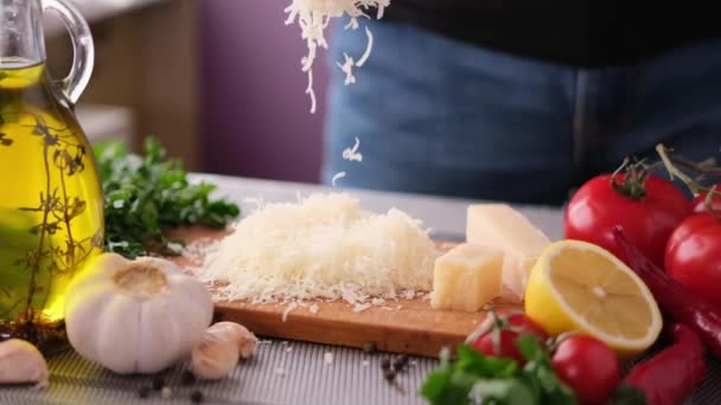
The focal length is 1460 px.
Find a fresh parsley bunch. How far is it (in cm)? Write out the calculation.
Position in the image: (152, 199)
Opposite edges: (100, 175), (222, 227)
Apparent size = √((222 − 100)² + (227 − 175)²) = 133 px
Actual size ≈ 7.8 cm
Distance = focal length × actual size ÷ apparent size = 1460 × 7.8 ÷ 133 = 85.6 cm
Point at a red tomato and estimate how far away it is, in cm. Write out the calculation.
Position in the image: (626, 214)
Opposite edges: (565, 216), (687, 214)
Apparent size = √((687 − 565)² + (216 − 214)²) = 122 px
Actual size ≈ 6.5 cm
Distance = focal length × actual size ÷ apparent size = 1460 × 6.5 ÷ 122 = 77.8 cm
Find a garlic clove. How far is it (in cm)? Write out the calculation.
Position in the image: (222, 349)
Opposite edges: (193, 372), (249, 330)
Apparent size = √((249 − 193)² + (372 − 330)²) = 70 px
Actual size ≈ 3.2 cm
Distance = focal length × actual size ÷ apparent size = 1460 × 3.2 ÷ 70 = 66.7 cm
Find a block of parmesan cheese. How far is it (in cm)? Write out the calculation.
Position in the image: (508, 240)
Opposite edges: (482, 204), (524, 294)
Apparent size = √((524 − 482)² + (294 − 204)²) = 99 px
Actual size ≈ 5.3 cm
Distance = focal length × actual size ÷ apparent size = 1460 × 5.3 ÷ 99 = 78.2 cm
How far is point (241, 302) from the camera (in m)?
0.74
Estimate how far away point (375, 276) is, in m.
0.75
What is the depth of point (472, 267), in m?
0.72
